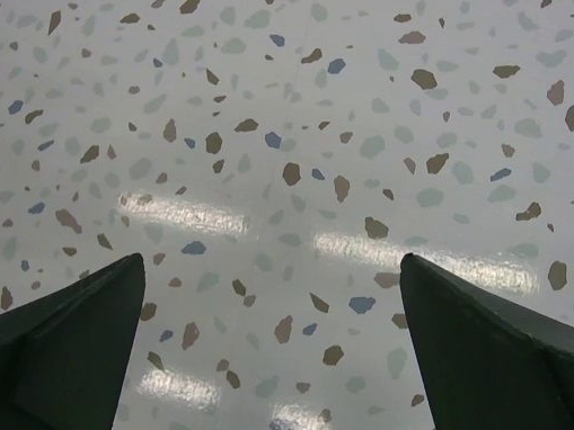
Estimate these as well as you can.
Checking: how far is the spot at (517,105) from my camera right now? Around 13.3 inches
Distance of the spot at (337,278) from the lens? Around 12.9 inches
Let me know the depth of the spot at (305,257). Around 13.2 inches
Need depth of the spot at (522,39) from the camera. Around 13.8 inches
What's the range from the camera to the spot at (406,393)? Around 12.0 inches
